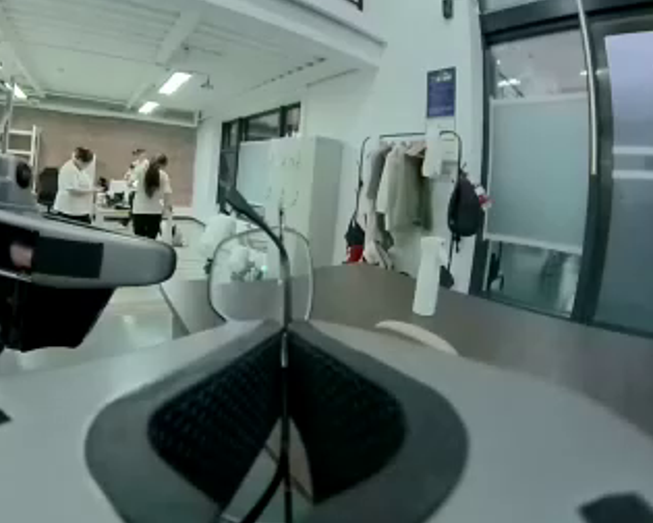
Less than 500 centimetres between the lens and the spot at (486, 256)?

Yes

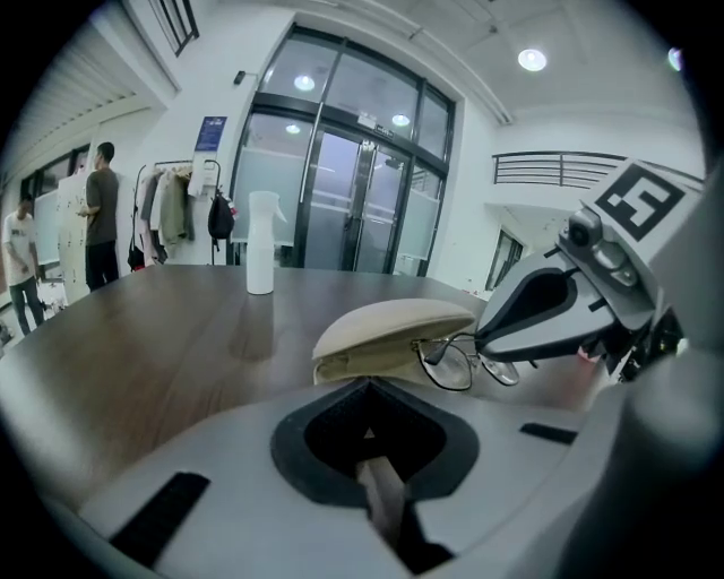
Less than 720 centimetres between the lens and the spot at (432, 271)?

Yes

